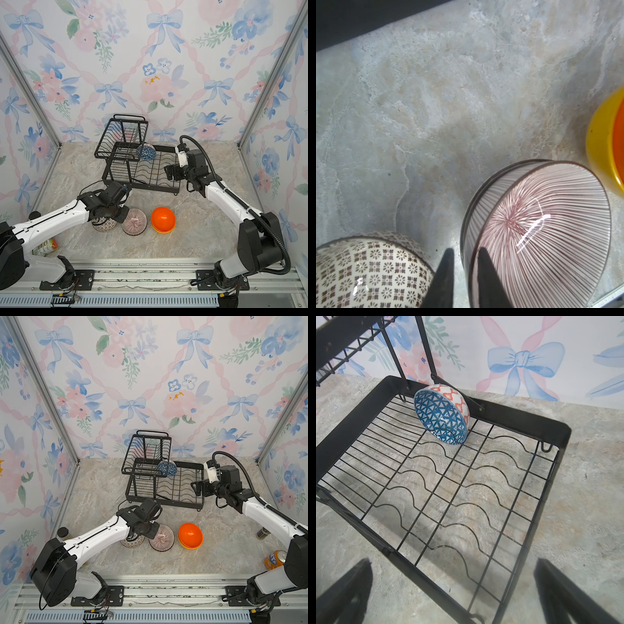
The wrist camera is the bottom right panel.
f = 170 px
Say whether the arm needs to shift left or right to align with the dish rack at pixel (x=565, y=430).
Right.
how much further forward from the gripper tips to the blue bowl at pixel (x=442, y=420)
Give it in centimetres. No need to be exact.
About 31 cm.
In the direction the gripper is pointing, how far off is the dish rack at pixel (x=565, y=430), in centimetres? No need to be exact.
About 20 cm.
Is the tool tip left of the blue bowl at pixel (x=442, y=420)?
No.
